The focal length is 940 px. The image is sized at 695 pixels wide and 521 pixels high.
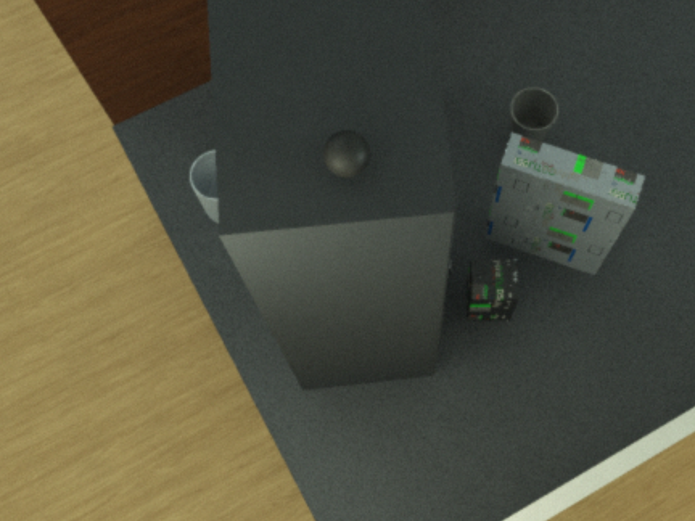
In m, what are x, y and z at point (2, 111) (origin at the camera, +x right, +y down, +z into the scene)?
(-0.900, -0.389, 2.577)

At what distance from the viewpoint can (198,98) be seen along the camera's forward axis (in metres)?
1.720

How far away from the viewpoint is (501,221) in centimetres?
150.6

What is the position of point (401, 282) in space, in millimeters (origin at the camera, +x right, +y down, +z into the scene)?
(60, 24, 1039)

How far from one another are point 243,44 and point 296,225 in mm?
197

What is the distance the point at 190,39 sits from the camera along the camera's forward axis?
1.914 m

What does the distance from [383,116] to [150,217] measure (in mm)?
1649

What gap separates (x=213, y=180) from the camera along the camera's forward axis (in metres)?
1.647

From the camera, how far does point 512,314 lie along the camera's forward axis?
1513mm

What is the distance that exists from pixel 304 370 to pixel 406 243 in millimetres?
525

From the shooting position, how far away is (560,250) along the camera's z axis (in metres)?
1.523

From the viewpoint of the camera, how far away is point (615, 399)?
1.497 meters

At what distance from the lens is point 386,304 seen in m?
1.117

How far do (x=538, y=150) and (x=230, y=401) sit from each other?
1.213 m

